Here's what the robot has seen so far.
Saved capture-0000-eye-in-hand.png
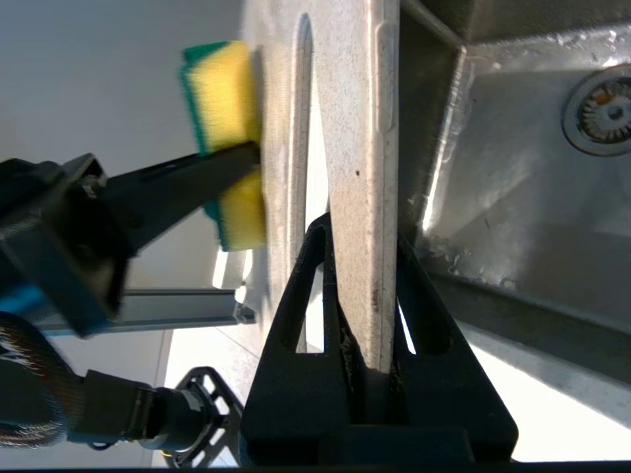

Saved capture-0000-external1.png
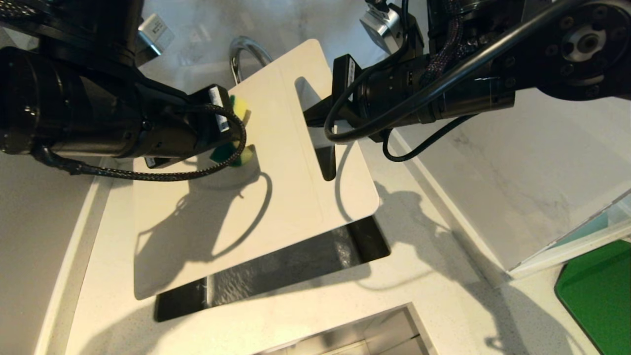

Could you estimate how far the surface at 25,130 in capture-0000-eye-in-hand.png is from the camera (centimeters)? 51 cm
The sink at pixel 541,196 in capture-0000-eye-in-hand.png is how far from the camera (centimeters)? 59 cm
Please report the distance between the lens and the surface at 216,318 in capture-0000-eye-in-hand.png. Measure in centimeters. 77 cm
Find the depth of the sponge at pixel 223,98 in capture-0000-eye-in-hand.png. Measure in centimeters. 20 cm
